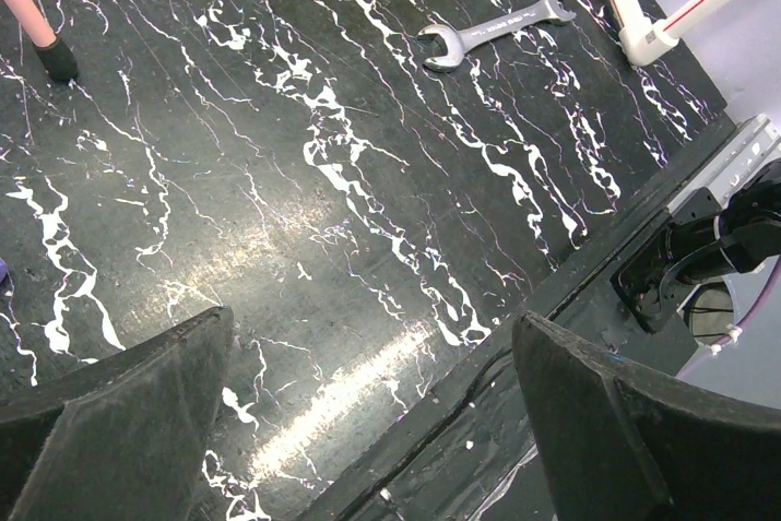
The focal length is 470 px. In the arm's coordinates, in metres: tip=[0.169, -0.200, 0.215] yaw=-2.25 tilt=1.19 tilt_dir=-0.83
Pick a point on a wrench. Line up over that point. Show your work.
Wrench: pixel (477, 37)
Where the gripper would land: (268, 362)
Offset right in the image ≈ 0.180 m
Offset up in the image ≈ 0.323 m
Image right, in the arm's axes = (cos(yaw), sin(yaw)) = (cos(-2.25), sin(-2.25)) = (-0.628, -0.778)
Image up, in the arm's axes = (-sin(yaw), cos(yaw)) = (0.778, -0.628)
Move = offset right · image right + offset up · image up = 0.180 · (-0.628, -0.778) + 0.323 · (0.778, -0.628) = (0.138, -0.343) m
Target = tip + move = (0.169, -0.200) + (0.138, -0.343) = (0.307, -0.543) m
Length of the move = √(0.138² + (-0.343)²) = 0.370 m
Lined up already (within 0.02 m)? 0.370 ≥ 0.02, so no
